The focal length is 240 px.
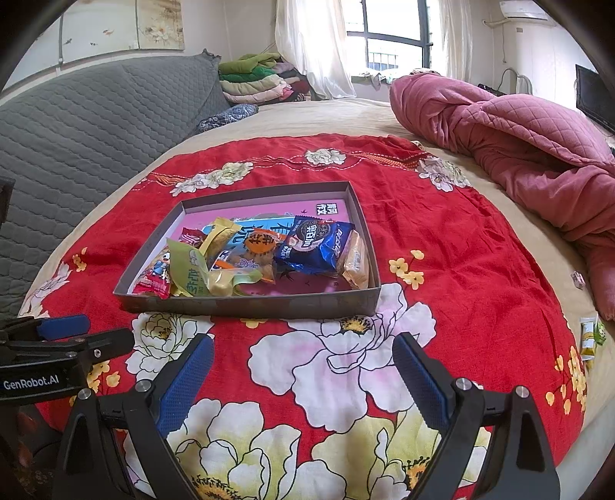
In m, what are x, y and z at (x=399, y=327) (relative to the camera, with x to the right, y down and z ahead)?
(0.084, 0.051, 0.194)

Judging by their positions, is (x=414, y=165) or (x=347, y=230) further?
(x=414, y=165)

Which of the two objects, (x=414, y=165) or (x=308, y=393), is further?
(x=414, y=165)

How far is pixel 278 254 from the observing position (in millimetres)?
228

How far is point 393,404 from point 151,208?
549 mm

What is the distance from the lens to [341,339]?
20.0 cm

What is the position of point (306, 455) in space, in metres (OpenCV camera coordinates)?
(0.001, 0.128, 0.125)

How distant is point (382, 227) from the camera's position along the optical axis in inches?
12.06

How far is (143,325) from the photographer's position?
21.1 centimetres

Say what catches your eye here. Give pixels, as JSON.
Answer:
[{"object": "stray packet", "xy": [588, 339]}]

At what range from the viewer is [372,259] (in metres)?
0.229

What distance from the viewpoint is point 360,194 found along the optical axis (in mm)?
372

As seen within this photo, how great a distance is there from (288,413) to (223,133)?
3.488 ft

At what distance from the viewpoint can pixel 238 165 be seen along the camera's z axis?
1.723 feet

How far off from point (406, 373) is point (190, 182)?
576mm

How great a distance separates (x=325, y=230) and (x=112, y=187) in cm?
85.2

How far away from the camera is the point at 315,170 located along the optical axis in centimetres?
45.7

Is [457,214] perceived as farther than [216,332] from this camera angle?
Yes
